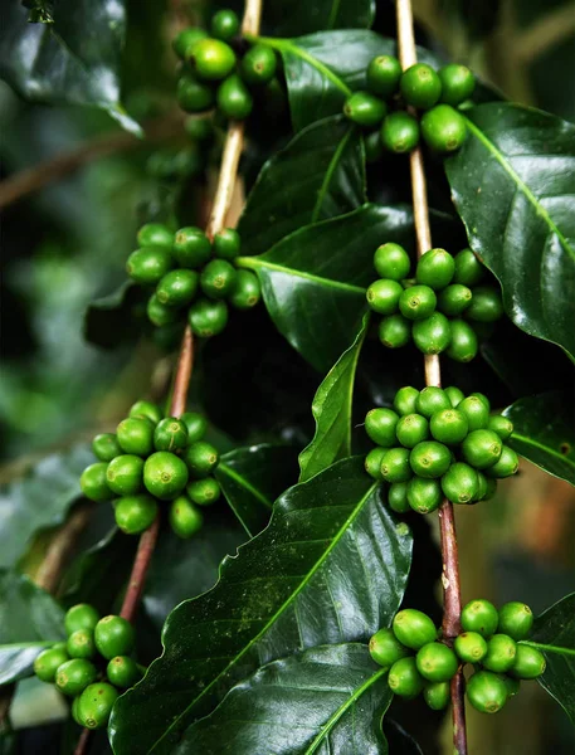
The depth at the dark green leaf at (273,604) is 37.5 cm.
The segment joining the green coffee cherry at (96,705) and the dark green leaf at (273,604) has a length of 6.4 cm.
Seen from the camera, the green coffee cherry at (96,705) lies at a depth of 37.5 cm.
